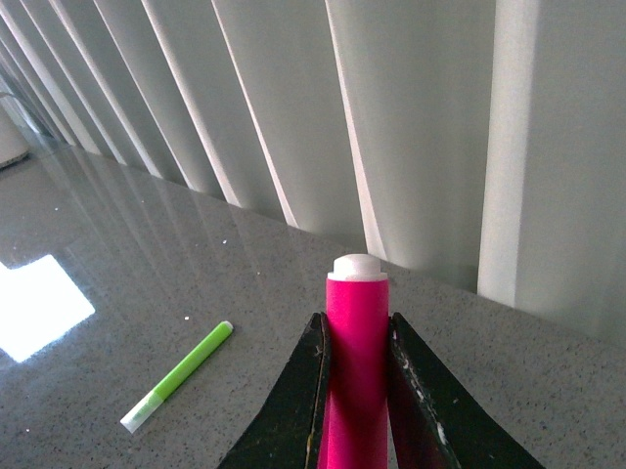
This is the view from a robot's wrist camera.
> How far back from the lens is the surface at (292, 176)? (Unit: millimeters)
Roughly 504 mm.
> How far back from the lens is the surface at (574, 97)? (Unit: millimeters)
Roughly 243 mm.
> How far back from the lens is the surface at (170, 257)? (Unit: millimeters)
Roughly 592 mm.
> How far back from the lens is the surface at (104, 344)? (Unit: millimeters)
Roughly 471 mm.
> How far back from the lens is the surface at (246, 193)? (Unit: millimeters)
Roughly 639 mm.
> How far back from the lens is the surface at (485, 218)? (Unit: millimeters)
Roughly 337 mm.
